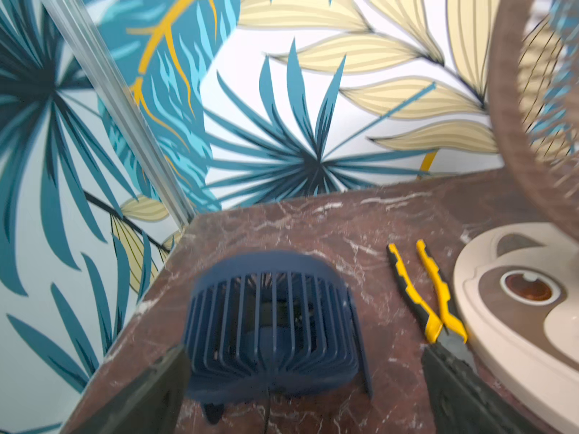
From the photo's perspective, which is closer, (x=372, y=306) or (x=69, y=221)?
(x=372, y=306)

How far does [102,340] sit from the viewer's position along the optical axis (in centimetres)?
37.3

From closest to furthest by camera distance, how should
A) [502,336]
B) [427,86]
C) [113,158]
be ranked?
1. [502,336]
2. [427,86]
3. [113,158]

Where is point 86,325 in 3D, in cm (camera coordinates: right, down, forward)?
(-27.9, 14.1, 35.5)

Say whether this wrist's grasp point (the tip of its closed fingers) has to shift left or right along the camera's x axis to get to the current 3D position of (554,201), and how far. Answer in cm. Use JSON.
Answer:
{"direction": "right", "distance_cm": 15.6}

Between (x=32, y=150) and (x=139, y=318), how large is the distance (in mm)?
236

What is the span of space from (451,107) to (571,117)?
1.037 feet

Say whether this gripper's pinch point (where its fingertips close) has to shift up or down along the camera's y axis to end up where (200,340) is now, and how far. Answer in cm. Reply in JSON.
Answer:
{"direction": "down", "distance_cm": 1.9}

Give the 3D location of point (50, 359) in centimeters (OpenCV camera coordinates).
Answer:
(-28.5, 15.9, 31.0)

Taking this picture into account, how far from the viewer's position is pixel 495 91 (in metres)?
0.133

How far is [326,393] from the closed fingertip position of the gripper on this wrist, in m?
0.165

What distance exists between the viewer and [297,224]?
423 mm

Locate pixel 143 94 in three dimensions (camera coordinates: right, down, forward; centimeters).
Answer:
(-25.1, -19.9, 43.7)

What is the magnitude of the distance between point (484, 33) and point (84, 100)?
60.8 centimetres

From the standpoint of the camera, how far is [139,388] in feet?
0.242

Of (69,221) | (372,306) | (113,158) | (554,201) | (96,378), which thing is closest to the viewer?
(554,201)

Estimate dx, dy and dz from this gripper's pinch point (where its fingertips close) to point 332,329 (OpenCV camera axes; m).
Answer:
(0.022, 0.018, 0.061)

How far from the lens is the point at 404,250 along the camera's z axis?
31.9 cm

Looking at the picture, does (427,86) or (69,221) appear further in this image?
(427,86)

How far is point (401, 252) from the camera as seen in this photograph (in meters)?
0.317

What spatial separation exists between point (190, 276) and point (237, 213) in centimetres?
15.1

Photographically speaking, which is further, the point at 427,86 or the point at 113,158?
the point at 113,158

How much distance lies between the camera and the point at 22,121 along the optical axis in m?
0.312

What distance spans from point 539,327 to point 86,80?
63.2 cm

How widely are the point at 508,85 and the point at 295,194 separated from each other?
40.3cm

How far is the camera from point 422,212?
0.370 m

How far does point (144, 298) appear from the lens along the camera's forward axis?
375 mm
